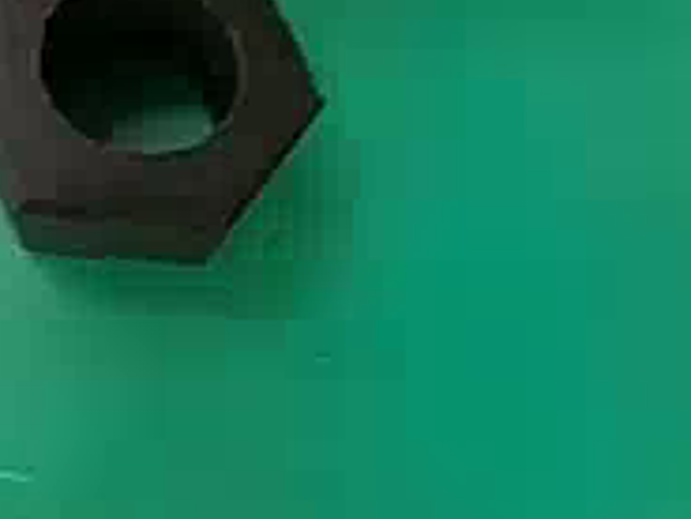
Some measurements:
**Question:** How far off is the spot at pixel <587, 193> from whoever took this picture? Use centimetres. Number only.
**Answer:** 32.2

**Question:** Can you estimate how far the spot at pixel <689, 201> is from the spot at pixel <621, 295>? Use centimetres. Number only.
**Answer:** 5.8

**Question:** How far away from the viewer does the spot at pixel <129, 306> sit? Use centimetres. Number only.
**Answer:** 26.6

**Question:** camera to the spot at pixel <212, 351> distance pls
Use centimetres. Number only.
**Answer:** 26.9

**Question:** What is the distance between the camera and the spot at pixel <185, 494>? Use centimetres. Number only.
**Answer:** 25.9

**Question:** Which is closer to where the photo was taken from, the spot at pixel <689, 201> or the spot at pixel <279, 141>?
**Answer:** spot at pixel <279, 141>

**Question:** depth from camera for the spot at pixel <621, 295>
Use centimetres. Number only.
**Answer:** 31.7

